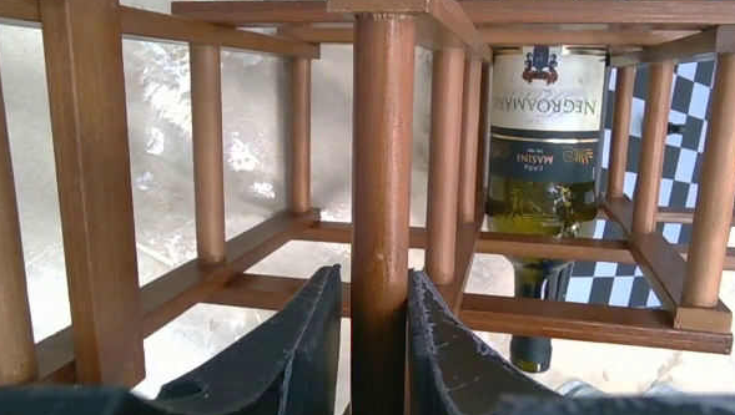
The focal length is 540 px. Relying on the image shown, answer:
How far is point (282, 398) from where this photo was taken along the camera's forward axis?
0.216 ft

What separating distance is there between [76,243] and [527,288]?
301mm

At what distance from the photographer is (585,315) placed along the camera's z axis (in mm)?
211

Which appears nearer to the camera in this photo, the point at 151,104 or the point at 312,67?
the point at 151,104

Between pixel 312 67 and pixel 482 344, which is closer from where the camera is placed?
pixel 482 344

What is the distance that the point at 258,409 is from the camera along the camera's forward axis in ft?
0.19

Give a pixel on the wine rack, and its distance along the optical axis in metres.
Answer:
(382, 132), 0.107 metres

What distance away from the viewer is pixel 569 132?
318mm

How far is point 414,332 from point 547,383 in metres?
0.51

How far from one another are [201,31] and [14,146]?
13.0cm

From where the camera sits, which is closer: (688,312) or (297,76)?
(688,312)

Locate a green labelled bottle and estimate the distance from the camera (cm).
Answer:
(544, 145), 32.2 cm

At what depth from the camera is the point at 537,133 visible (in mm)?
321

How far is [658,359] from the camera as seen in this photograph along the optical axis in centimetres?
65.3

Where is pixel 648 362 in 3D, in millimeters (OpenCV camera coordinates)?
(346, 190, 643)

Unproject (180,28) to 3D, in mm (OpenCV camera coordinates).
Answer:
(-73, -70, 211)

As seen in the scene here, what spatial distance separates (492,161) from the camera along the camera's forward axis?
0.34 meters

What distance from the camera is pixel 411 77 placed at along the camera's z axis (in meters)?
0.11

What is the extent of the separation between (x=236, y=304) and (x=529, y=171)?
192 millimetres
